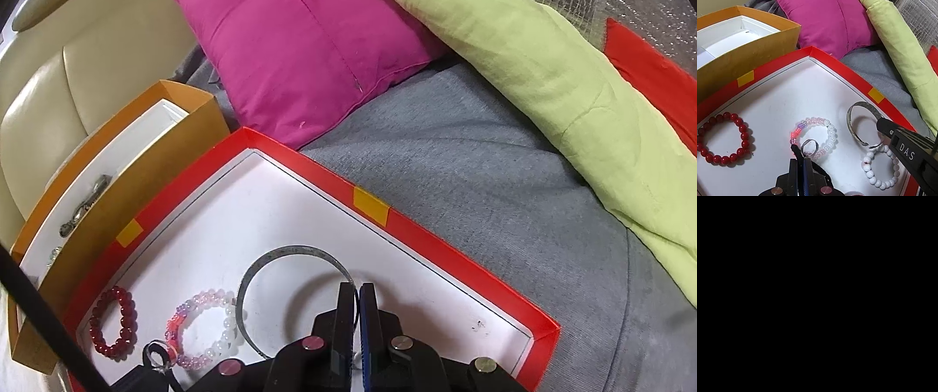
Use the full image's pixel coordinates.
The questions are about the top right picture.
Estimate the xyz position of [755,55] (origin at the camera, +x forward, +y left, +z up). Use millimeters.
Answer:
(173, 80, 61)

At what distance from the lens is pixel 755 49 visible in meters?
0.17

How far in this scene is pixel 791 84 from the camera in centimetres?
20.3

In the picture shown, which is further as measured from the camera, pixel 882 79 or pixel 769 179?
pixel 882 79

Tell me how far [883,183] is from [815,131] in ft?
0.37

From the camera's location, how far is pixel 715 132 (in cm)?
12.4

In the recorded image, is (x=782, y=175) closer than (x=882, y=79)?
Yes

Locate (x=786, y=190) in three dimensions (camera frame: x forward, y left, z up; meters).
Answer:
(0.071, 0.018, -0.055)

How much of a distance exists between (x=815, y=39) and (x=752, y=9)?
0.16 m

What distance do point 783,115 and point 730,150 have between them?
7.3 cm

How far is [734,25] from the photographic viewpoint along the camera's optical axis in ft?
0.81

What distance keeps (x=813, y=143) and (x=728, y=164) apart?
0.10 metres

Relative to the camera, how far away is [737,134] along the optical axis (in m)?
0.13

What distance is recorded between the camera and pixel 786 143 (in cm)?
14.5

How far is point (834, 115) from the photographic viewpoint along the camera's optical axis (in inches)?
7.52

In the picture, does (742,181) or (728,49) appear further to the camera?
(728,49)

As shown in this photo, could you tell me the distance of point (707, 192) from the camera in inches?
3.28
